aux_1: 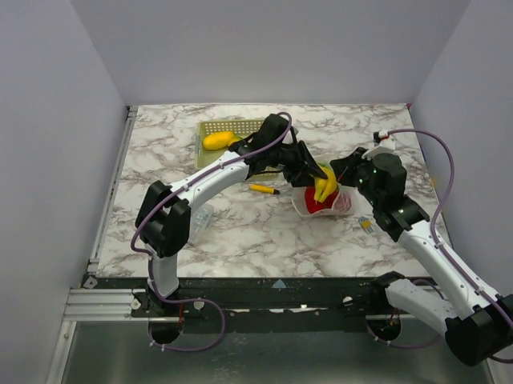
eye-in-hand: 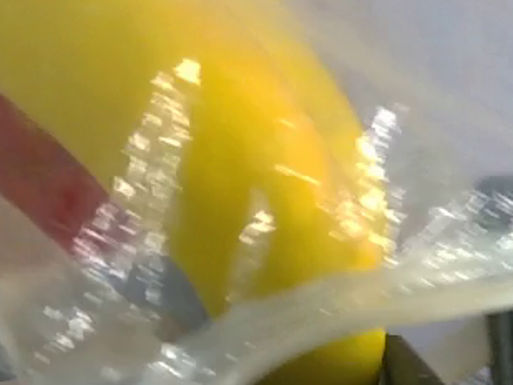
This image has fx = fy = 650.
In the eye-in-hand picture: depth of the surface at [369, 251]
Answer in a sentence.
I'd say 10.4 centimeters.
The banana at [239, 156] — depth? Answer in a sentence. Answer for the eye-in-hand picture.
The banana at [239, 156] sits about 10.1 centimeters away.
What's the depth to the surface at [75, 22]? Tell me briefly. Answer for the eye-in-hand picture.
Close to 10.4 centimeters.
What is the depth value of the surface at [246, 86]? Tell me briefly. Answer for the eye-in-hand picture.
Around 10.3 centimeters.
